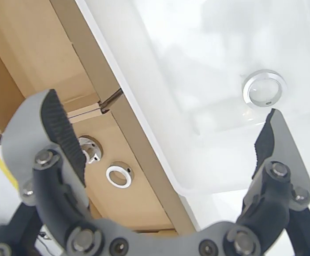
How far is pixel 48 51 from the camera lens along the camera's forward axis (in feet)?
1.029

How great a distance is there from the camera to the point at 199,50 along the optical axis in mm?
249

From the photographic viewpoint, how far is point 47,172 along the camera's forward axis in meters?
0.076

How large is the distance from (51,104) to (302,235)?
11.0 centimetres

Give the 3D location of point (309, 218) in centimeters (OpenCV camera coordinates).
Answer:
(5.4, 3.2, 7.4)

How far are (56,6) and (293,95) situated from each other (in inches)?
11.40

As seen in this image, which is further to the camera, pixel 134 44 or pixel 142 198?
pixel 142 198

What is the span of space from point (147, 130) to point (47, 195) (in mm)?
147

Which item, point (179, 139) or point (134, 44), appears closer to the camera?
point (134, 44)

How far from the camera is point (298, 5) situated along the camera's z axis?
0.194 meters

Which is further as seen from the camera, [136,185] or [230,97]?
[136,185]

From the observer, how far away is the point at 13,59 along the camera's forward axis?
344mm

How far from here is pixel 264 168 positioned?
7.9 centimetres

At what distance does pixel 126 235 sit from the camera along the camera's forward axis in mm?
66

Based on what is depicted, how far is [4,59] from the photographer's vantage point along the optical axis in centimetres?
35.0

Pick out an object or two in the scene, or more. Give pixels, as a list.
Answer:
- metal ring (248, 91)

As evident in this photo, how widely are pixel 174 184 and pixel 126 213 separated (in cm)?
26.2

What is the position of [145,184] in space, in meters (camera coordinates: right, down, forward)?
(-0.017, 0.101, 0.394)
